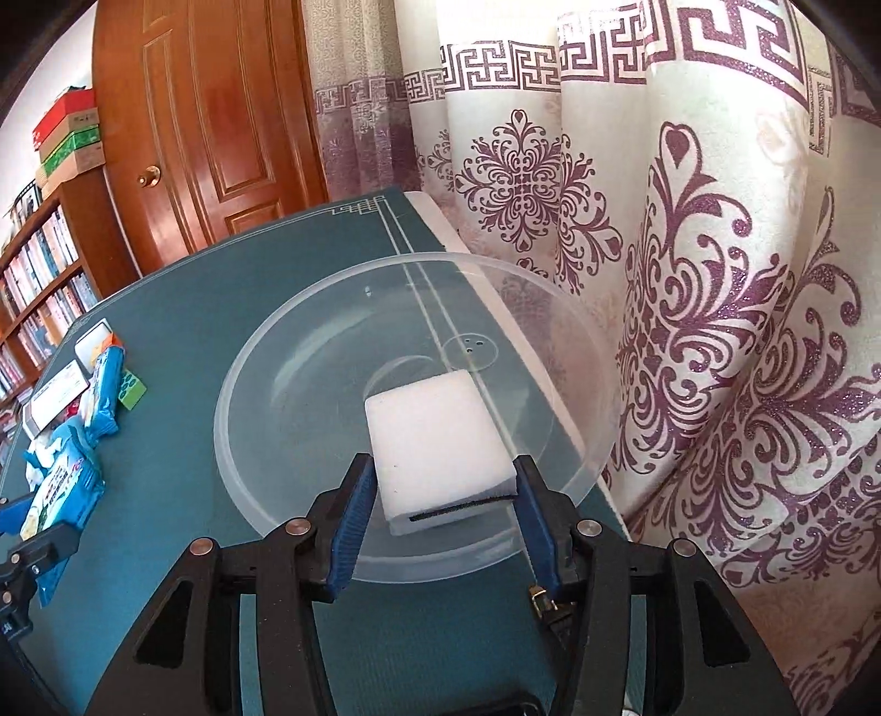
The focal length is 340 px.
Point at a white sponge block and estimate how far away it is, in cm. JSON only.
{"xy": [435, 441], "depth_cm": 11.5}
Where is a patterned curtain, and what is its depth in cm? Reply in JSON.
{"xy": [716, 331], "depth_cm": 7.7}
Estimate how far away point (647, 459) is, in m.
0.122
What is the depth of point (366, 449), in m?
0.177
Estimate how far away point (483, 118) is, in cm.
23.1
